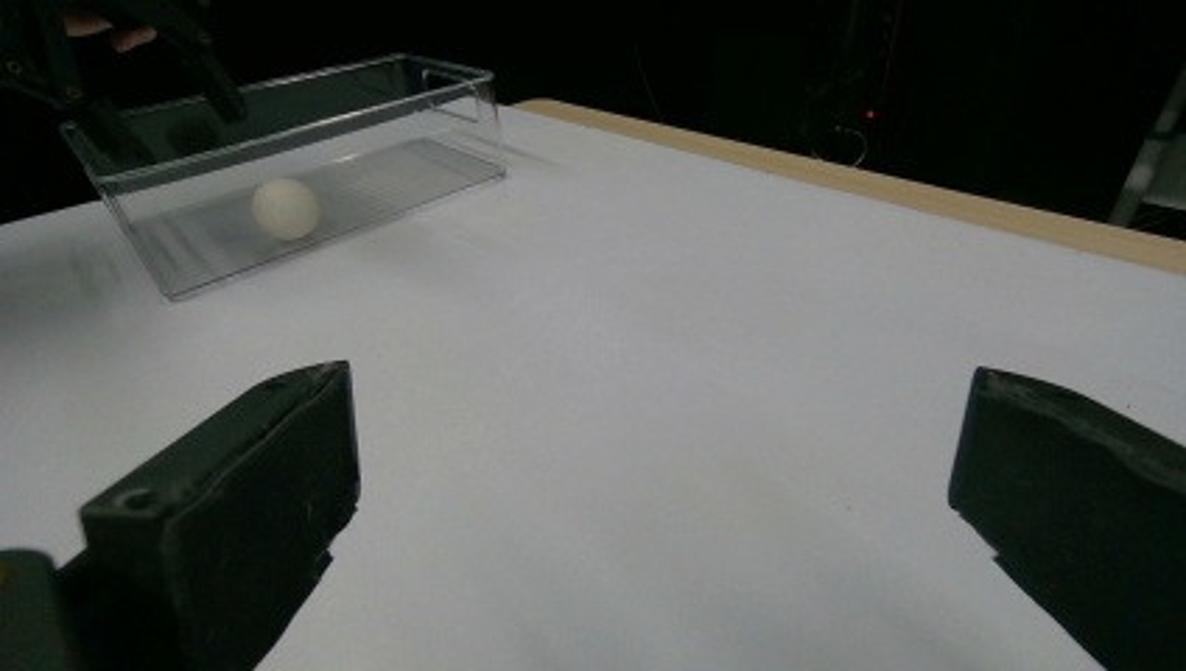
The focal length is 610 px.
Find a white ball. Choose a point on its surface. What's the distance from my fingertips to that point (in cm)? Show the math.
Where the fingertips would meet: pixel (640, 370), depth ~ 11.2 cm
White ball: pixel (286, 208), depth ~ 39.8 cm
Forward = object depth - fingertip depth = 39.8 - 11.2 = 28.6 cm
Right of the fingertips ~ -20.9 cm
Down from the fingertips ~ -9.0 cm
Distance = sqrt(forward**2 + right**2 + down**2) = sqrt(28.6**2 + (-20.9)**2 + (-9.0)**2) = 36.5 cm
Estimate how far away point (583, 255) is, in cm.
37.5
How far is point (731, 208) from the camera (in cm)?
41.2
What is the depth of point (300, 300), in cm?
35.9
